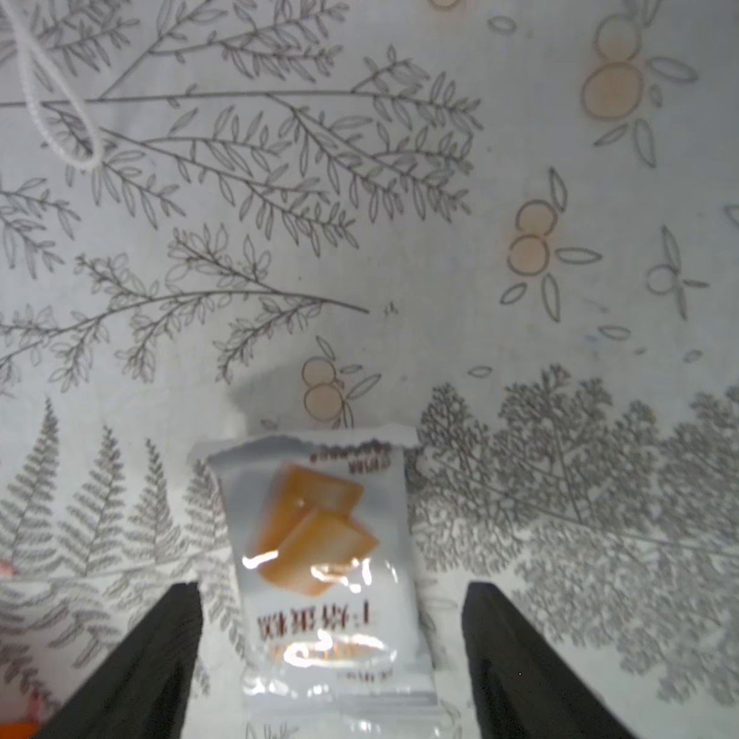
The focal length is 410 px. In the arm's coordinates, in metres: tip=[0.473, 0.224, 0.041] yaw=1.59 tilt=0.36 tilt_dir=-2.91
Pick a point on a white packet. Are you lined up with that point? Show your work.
White packet: pixel (314, 488)
Going straight down, the gripper lands at: (336, 587)
Error right in the image ≈ -0.005 m
Error up in the image ≈ 0.024 m
Image right, in the arm's axes = (cos(yaw), sin(yaw)) = (cos(1.59), sin(1.59)) = (-0.019, 1.000)
Image up, in the arm's axes = (-sin(yaw), cos(yaw)) = (-1.000, -0.019)
Move = error right * image right + error up * image up = -0.005 * (-0.019, 1.000) + 0.024 * (-1.000, -0.019) = (-0.024, -0.005) m
Goal = tip + move = (0.473, 0.224) + (-0.024, -0.005) = (0.449, 0.219) m
Distance to move = sqrt((-0.024)^2 + (-0.005)^2) = 0.025 m
Lined up (within 0.02 m)? 0.025 >= 0.02, so no
